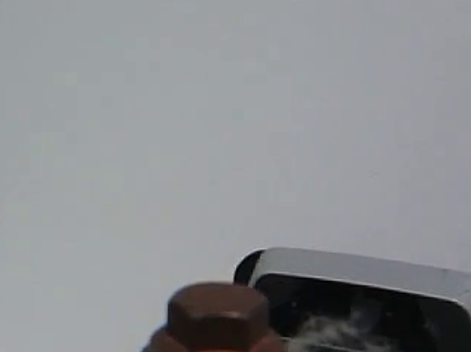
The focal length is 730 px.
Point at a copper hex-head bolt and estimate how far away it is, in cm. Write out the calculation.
Pixel: (217, 334)
Edges: (161, 329), (269, 329)
Size in pixels = 269 - 161 = 108 px
Physical size ≈ 1.7 cm
Depth = focal length * physical size / size in pixels = 730 * 1.7 / 108 = 11.5 cm
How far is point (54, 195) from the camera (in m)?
0.676
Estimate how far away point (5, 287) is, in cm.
71.5
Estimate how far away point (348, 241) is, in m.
0.618
